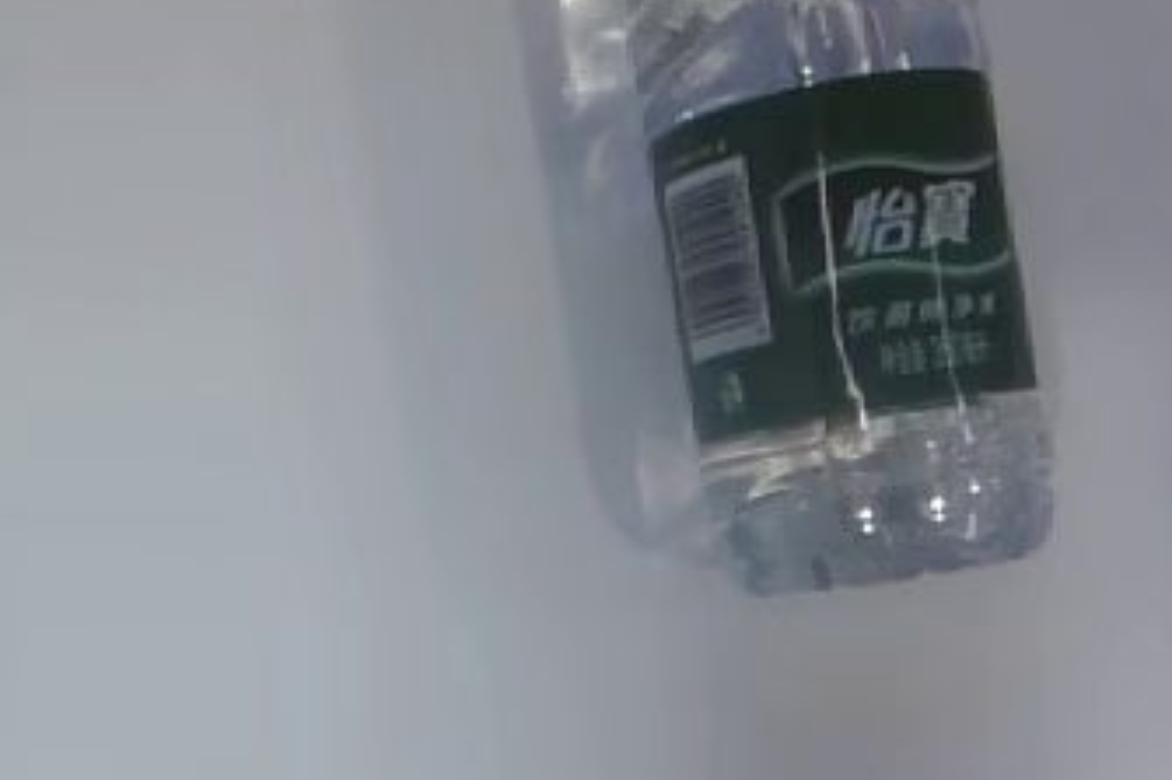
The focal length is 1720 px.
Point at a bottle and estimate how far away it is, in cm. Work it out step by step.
Location: (806, 29)
Edge pixels: (654, 176), (990, 125)
Size in the image = sqrt((990 - 654)**2 + (176 - 125)**2) = 340 px
True size ~ 5.6 cm
Distance from the camera = focal length * true size / size in the image = 1720 * 5.6 / 340 = 28.3 cm
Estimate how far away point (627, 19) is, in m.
0.333
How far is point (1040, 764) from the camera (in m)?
0.336
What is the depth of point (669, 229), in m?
0.300
